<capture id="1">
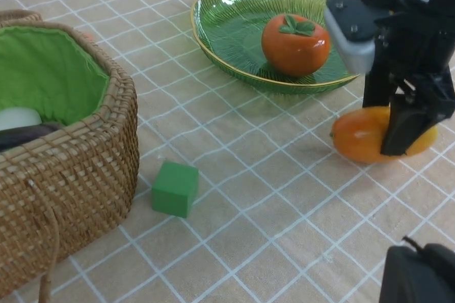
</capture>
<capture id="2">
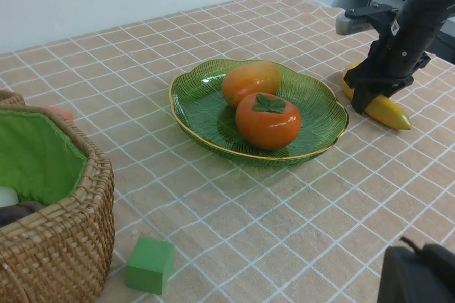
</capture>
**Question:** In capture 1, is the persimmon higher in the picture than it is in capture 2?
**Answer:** Yes

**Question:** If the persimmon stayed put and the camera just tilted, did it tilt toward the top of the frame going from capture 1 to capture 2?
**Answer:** Yes

